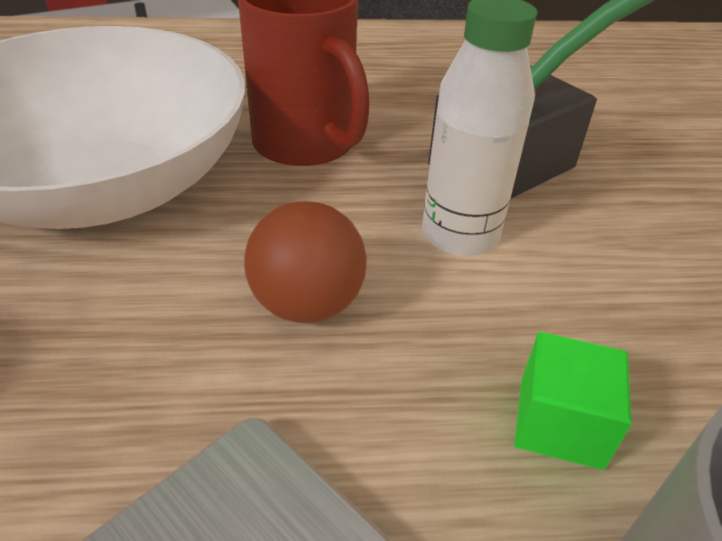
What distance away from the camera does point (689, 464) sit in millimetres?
158

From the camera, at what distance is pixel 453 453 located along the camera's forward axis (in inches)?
9.80

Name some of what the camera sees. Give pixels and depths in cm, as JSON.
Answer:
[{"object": "cube", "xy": [574, 400], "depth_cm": 22.7}, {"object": "bottle", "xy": [480, 129], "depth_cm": 28.6}]

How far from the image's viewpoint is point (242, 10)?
348mm

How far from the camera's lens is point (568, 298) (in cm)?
31.7

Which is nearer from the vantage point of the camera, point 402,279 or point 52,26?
point 402,279

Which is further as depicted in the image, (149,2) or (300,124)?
(149,2)

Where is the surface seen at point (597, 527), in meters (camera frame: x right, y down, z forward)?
(0.087, 0.095, 0.228)

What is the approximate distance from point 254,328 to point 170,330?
0.130 ft

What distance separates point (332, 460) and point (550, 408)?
0.284ft

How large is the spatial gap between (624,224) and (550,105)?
83 millimetres

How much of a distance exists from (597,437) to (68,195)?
24.7 cm

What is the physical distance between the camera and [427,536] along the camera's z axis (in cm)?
22.4

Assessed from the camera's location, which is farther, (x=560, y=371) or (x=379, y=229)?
(x=379, y=229)

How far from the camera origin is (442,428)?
0.257 metres

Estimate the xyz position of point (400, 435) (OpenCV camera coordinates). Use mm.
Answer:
(16, 68, 254)

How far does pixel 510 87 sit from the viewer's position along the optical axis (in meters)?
0.276

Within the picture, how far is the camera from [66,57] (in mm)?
409
